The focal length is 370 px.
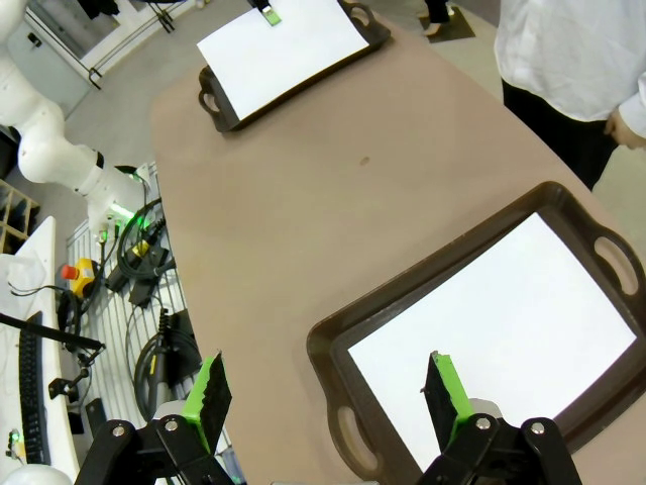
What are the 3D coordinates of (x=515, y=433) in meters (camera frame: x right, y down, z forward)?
(0.054, 0.051, 0.084)

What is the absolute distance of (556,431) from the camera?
0.250ft

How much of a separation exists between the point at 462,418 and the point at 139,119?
3.093m

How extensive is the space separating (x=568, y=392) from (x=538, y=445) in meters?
0.348

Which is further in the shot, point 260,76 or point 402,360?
point 260,76

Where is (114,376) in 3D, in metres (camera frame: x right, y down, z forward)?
(-0.504, 0.295, 0.736)

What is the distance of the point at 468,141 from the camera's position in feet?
1.617

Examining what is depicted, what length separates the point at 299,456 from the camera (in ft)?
1.338

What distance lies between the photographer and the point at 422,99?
0.551m

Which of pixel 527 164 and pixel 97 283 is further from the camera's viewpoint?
pixel 97 283

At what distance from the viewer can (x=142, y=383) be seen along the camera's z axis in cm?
68.5

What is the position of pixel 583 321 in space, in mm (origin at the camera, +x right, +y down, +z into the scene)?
(303, 81, 345)

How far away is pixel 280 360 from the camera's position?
46.7cm

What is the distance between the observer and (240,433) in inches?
17.48

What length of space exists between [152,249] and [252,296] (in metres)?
0.409

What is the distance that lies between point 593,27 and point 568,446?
59.4 centimetres

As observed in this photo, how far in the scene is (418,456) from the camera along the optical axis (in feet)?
1.171

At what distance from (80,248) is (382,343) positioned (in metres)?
0.977

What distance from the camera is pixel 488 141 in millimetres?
482

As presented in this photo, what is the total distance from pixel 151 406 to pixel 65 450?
35.3 centimetres

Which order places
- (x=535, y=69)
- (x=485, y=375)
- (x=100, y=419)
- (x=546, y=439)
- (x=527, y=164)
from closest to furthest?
(x=546, y=439)
(x=485, y=375)
(x=527, y=164)
(x=535, y=69)
(x=100, y=419)

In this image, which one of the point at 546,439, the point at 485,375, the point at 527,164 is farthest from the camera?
the point at 527,164

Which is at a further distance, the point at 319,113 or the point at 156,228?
the point at 156,228
